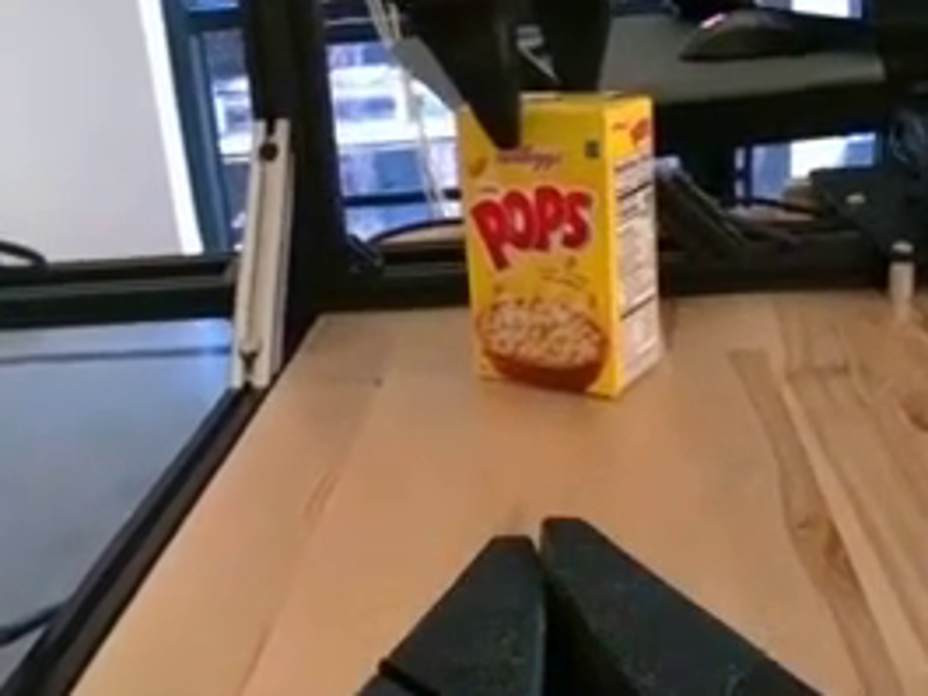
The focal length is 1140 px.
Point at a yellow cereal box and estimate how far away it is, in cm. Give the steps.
Position in the image: (558, 197)
Endpoints: (553, 94), (567, 388)
Size in the image = sqrt((567 - 553)^2 + (388 - 94)^2) = 294 px
Real size ≈ 12.7 cm
Depth = focal length * real size / size in the image = 1140 * 12.7 / 294 = 49.2 cm
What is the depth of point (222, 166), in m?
3.582
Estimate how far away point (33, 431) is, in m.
2.751
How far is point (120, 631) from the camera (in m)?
0.351
